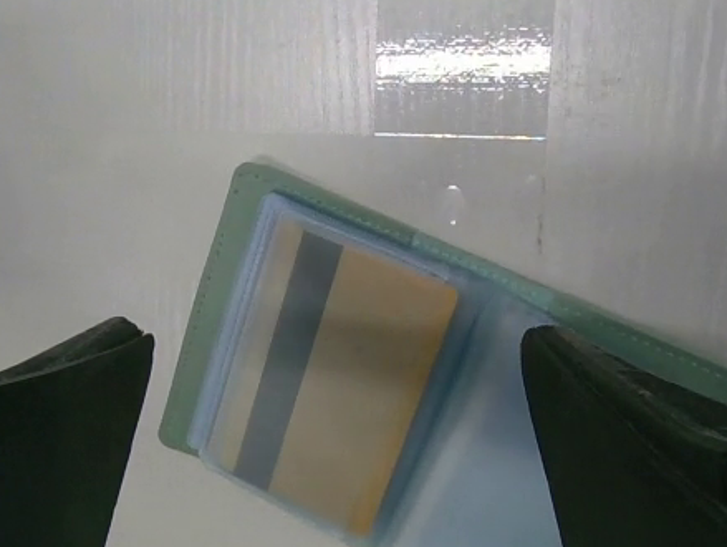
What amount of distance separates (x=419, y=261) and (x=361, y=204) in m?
0.024

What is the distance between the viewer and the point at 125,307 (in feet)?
0.719

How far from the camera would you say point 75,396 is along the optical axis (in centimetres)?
10.8

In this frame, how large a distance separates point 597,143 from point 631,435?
9.5 cm

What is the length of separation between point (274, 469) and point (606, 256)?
4.86 inches

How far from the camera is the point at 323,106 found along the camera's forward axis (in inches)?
7.39

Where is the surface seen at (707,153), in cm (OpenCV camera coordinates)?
(8.7, -3.0, 16.3)

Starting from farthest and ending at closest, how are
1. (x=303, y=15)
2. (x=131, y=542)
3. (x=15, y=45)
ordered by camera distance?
(x=131, y=542) > (x=15, y=45) > (x=303, y=15)

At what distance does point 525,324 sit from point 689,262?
4.4 cm

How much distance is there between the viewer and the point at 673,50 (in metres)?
0.161

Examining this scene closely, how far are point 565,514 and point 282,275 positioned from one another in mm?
109

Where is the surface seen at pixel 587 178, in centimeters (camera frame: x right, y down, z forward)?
(5.9, -2.5, 17.1)

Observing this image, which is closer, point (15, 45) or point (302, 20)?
point (302, 20)

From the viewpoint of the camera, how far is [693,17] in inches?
6.24

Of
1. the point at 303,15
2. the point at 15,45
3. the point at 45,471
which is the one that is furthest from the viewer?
the point at 15,45

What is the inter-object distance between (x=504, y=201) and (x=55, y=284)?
15.8 centimetres

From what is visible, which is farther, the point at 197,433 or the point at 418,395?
the point at 197,433

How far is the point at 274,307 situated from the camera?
7.98 inches

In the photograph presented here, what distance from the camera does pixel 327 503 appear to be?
20.9 cm

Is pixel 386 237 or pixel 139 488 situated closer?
pixel 386 237

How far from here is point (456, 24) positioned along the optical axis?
0.174 metres

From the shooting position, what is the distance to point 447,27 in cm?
17.5

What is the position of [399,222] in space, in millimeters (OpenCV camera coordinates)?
(11, -14, 186)
